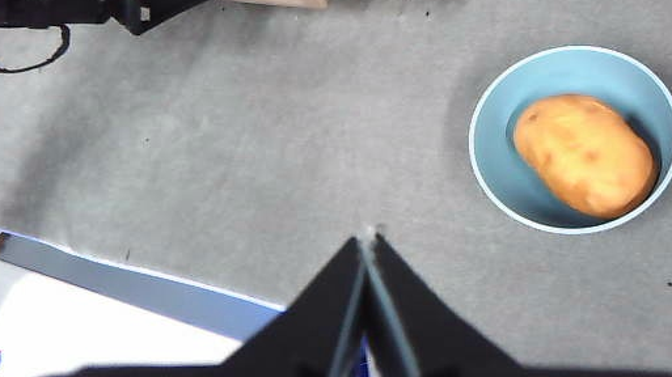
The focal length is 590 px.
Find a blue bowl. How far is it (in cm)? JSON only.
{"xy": [591, 71], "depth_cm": 38.4}
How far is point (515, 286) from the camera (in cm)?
39.0
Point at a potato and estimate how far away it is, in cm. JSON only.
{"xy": [577, 143], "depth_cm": 34.8}
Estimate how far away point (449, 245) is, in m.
0.416
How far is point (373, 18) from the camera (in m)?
0.513
